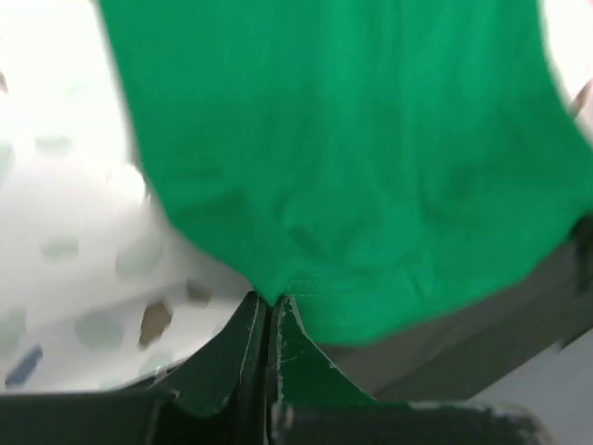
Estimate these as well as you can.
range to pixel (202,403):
6.6 centimeters
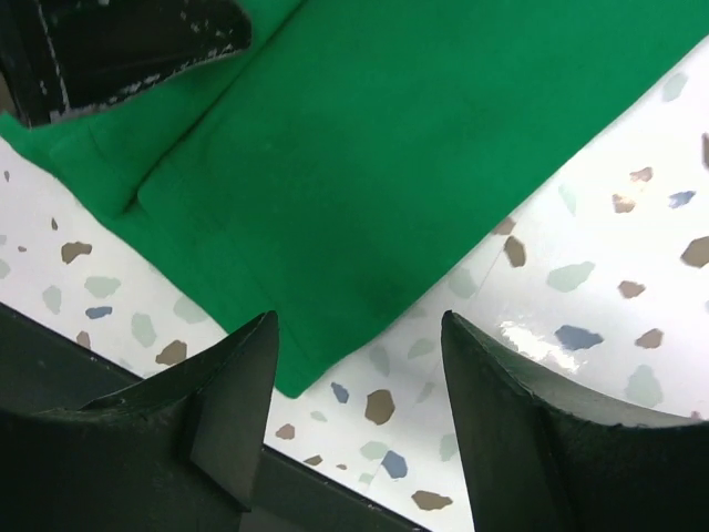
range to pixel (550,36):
16.7 centimeters
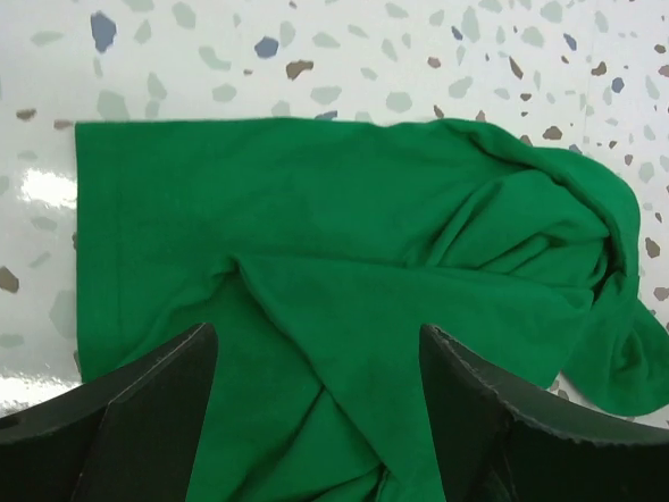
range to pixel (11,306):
21.3 centimeters
